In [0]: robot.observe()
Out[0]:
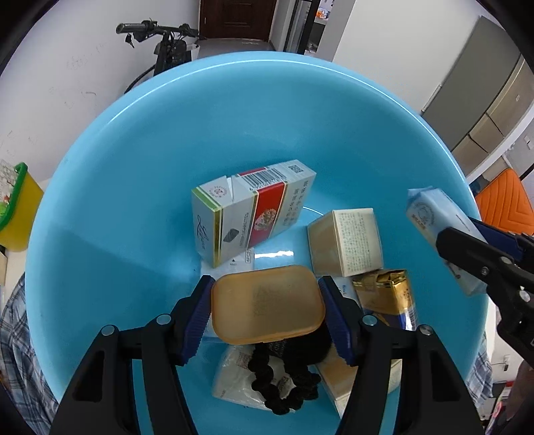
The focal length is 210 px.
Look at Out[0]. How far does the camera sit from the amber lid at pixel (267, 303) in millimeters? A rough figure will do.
99
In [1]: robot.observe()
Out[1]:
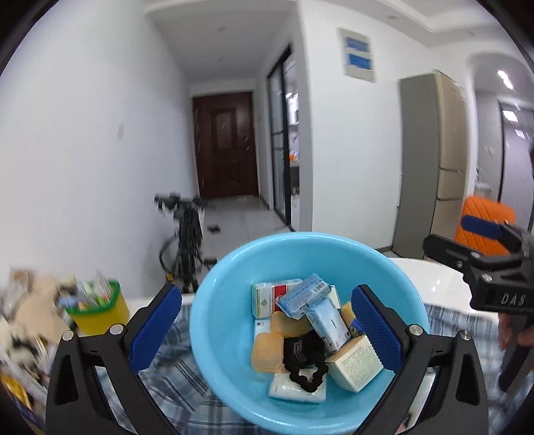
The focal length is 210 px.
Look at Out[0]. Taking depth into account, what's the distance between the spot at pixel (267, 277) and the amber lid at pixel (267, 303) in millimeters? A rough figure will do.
15
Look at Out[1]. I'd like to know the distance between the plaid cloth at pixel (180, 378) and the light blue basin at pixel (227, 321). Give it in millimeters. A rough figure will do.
139
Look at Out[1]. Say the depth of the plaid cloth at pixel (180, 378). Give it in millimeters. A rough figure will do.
238
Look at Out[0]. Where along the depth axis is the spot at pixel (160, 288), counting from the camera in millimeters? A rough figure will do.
131
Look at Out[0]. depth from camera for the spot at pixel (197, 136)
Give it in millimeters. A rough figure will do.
104
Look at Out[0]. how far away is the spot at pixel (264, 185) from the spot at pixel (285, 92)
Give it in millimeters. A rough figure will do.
61
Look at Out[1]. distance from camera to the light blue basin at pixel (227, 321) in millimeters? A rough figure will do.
258
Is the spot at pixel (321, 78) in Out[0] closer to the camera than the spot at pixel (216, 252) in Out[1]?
Yes
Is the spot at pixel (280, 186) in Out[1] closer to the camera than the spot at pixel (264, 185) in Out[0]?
No
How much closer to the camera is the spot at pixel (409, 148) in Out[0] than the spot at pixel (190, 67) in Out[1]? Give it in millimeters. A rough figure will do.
2210
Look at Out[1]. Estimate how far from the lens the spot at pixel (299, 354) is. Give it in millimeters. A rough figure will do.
237
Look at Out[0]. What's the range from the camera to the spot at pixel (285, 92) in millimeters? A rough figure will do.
106
